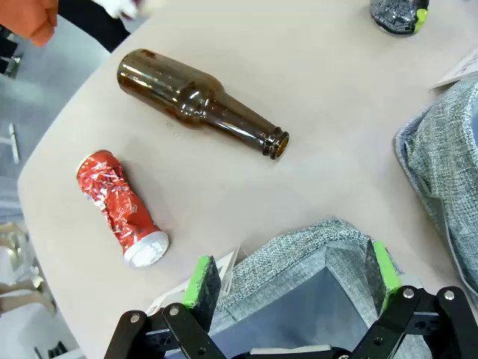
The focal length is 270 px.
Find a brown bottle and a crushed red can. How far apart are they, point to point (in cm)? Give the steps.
Brown bottle: at (198, 101), depth ≈ 22.1 cm
Crushed red can: at (119, 208), depth ≈ 24.5 cm
Difference across the image ≈ 12.4 cm
Depth difference = 24.5 - 22.1 = 2.4 cm
Distance = √(difference across the image² + depth difference²) = √(12.4² + 2.4²) = 12.6 cm
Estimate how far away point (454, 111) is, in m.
0.123
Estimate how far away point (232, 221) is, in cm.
25.0
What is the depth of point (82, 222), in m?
0.303
